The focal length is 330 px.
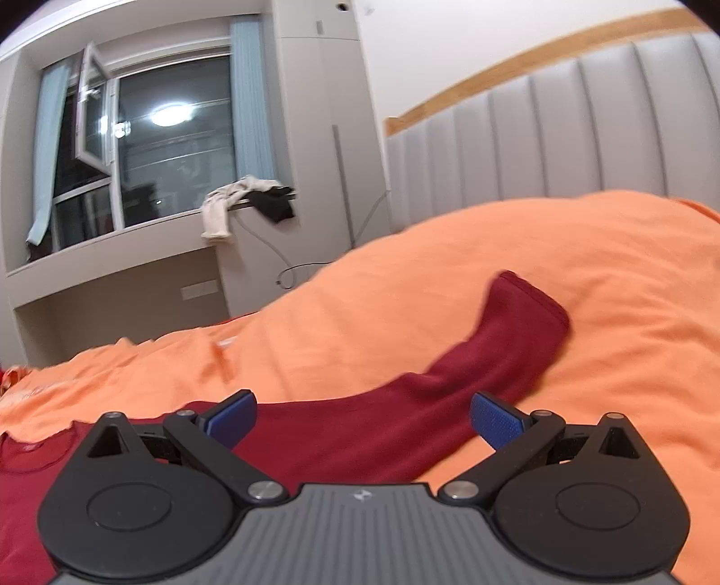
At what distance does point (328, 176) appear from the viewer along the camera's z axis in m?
1.82

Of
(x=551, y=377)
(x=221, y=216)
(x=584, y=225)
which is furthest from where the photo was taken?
(x=221, y=216)

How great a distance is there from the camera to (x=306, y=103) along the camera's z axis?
5.520ft

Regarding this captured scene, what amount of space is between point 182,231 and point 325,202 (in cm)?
82.7

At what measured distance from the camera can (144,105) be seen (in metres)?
1.88

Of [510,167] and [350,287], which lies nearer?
[350,287]

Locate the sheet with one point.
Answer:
(585, 270)

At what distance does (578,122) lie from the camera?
59.3cm

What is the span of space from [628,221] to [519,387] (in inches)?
8.01

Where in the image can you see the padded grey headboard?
[563,131]

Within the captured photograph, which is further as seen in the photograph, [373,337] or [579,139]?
[579,139]

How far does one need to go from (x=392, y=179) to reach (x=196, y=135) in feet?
6.28

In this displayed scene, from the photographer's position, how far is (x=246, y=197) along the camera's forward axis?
1662mm

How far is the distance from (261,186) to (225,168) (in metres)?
0.97

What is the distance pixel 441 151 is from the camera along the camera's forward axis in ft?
3.51

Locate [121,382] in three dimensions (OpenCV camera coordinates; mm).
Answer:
(-385, 106, 415)

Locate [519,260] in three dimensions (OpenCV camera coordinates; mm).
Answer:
(141, -50, 279)

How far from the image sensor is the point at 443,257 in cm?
33.5

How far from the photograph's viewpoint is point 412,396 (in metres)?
0.24
